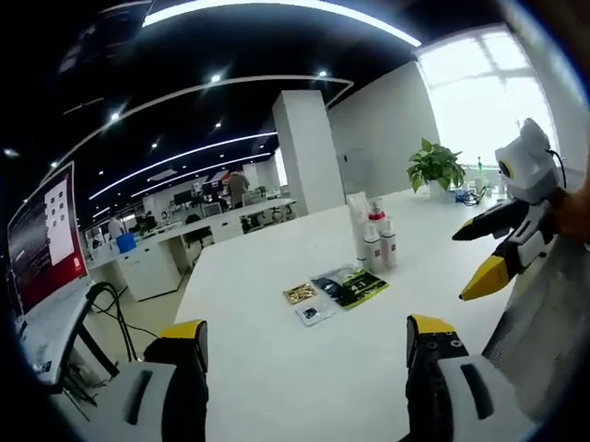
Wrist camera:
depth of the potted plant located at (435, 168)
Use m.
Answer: 0.87 m.
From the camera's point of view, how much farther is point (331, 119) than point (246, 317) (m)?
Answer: 3.19 m.
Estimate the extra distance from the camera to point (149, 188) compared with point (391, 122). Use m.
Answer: 2.11 m.
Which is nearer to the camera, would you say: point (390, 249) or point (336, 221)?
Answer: Point (390, 249).
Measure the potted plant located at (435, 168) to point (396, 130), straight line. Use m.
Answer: 2.01 m.
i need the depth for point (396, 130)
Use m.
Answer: 2.38 m.
